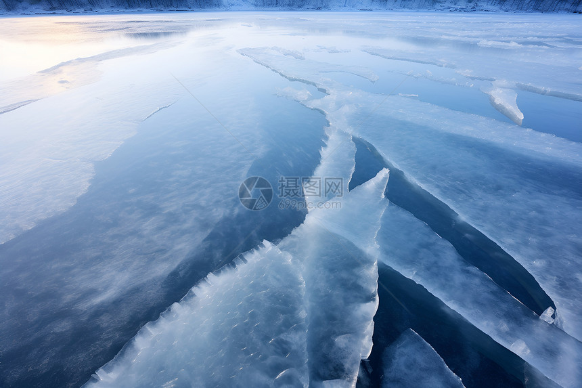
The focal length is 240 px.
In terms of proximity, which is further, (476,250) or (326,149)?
(326,149)

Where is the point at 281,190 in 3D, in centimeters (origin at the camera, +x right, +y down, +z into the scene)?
(-11, -4, 273)

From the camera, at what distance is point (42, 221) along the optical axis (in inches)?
92.4

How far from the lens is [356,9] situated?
1478 inches

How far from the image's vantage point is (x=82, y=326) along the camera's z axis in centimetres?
161

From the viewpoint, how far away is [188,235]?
2.23m

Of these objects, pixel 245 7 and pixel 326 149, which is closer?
pixel 326 149

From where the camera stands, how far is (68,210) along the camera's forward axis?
2463 mm

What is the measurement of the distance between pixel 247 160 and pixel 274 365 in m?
2.36

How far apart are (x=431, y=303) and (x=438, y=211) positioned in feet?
3.49

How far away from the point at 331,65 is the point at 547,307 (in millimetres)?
6782

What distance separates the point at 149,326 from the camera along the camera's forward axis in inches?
60.4

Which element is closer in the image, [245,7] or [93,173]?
[93,173]

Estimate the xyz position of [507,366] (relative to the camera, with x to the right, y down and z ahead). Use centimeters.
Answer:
(128, 102, 139)

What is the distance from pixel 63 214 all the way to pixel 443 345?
3.50m

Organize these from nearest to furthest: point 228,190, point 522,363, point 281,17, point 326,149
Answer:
point 522,363 < point 228,190 < point 326,149 < point 281,17

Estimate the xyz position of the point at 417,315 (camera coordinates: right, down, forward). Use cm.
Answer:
(87, 84, 162)

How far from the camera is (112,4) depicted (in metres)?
36.1

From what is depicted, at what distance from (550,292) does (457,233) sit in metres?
0.68

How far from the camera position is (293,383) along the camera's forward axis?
130cm

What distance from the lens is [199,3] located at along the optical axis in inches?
1508

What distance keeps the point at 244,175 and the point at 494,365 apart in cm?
266

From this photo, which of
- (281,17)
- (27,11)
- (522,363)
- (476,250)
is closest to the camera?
(522,363)
